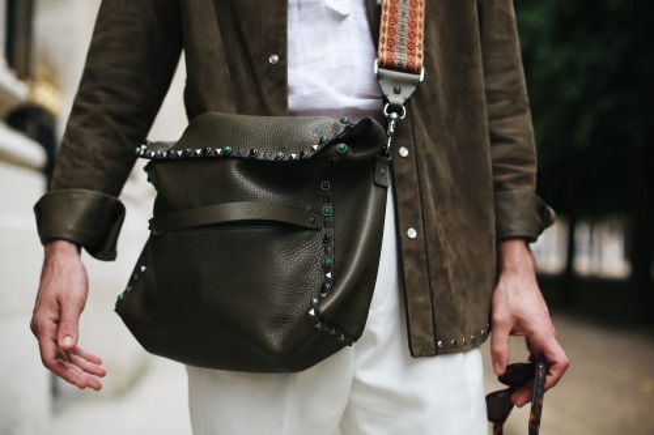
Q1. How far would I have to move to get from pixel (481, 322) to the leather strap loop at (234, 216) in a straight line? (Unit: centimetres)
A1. 35 cm.

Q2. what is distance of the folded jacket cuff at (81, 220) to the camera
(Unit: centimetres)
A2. 146 cm.

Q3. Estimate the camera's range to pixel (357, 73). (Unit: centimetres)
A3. 141 cm.

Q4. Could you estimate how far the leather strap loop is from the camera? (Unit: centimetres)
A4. 129 cm.

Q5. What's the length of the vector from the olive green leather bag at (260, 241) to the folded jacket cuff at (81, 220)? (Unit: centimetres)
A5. 29 cm.

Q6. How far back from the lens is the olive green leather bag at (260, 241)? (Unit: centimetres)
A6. 129 cm.

